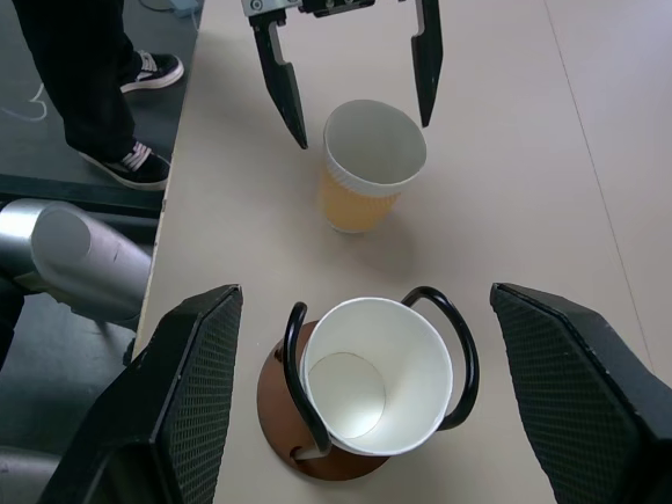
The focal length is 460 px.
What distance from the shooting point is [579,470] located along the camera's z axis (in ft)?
0.233

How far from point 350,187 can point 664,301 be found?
29.9 centimetres

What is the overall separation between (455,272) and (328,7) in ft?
0.702

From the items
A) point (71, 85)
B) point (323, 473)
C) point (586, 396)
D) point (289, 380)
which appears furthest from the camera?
point (71, 85)

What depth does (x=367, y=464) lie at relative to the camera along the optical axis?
0.290 metres

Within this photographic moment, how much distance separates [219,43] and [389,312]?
32.5 cm

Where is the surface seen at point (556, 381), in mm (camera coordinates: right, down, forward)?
(37, 22, 78)

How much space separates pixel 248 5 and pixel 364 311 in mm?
178

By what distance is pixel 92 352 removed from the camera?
94.7 centimetres

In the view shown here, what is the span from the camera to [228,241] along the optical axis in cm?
34.1

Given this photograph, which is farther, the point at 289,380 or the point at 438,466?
the point at 438,466

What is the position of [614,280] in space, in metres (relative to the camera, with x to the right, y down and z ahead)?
(0.237, 0.025, 0.393)

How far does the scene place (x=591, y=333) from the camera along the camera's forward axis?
0.245 ft

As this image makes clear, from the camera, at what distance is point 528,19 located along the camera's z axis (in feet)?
1.739

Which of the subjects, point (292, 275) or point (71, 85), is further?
point (71, 85)

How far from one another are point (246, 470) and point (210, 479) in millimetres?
224

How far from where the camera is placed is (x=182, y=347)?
2.79 inches

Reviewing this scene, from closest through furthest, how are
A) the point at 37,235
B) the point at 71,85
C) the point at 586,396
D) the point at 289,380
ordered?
the point at 586,396
the point at 289,380
the point at 37,235
the point at 71,85

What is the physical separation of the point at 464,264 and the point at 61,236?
1.176 feet

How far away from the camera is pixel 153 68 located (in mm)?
1256

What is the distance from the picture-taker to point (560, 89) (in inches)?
19.26

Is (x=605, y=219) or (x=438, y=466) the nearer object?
(x=438, y=466)

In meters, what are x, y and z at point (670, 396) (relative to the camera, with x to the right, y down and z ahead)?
(0.046, 0.020, 0.064)
